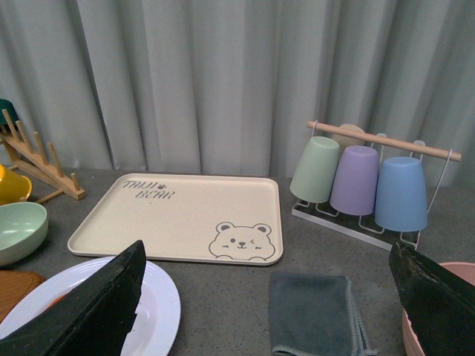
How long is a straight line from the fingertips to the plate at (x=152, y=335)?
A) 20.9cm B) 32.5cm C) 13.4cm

B

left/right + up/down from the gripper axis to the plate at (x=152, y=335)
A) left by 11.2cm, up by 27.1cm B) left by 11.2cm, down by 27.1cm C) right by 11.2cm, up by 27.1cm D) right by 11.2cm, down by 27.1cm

B

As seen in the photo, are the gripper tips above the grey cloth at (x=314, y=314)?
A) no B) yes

B

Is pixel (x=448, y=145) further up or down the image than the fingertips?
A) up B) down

A

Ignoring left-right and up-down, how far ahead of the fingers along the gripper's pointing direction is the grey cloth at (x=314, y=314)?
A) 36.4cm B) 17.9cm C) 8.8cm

B

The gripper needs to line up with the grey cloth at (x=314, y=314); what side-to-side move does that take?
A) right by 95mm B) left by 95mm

A

